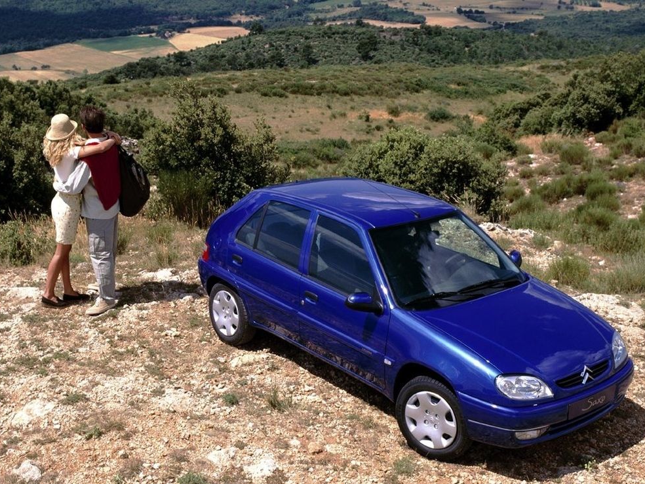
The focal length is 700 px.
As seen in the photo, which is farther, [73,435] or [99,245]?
[99,245]

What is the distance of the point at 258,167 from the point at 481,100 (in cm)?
3814

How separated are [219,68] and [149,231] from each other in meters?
63.4

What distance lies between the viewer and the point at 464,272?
508cm

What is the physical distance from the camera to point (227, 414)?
16.7 ft

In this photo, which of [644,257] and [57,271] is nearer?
[57,271]

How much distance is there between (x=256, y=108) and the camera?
128 feet

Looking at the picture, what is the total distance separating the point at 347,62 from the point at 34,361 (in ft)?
245

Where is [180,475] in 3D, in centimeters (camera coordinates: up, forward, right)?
(-144, 432, -88)

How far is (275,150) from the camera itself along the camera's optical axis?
40.3ft

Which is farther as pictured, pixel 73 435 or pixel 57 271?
pixel 57 271

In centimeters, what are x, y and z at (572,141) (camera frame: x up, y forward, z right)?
(289, 1995, 717)

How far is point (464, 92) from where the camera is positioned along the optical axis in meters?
48.7

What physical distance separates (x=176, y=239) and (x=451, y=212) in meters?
5.02

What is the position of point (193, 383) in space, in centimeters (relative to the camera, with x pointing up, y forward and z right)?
(-114, 558, -104)

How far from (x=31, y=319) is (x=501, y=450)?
461cm

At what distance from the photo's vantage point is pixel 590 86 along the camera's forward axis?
72.8ft

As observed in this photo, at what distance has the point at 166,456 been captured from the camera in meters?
4.53

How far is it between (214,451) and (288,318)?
122cm

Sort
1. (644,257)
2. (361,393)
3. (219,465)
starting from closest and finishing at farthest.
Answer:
(219,465) < (361,393) < (644,257)

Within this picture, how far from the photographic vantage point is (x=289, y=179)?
43.8 feet

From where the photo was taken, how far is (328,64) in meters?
75.6

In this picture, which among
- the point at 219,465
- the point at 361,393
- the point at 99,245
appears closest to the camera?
the point at 219,465
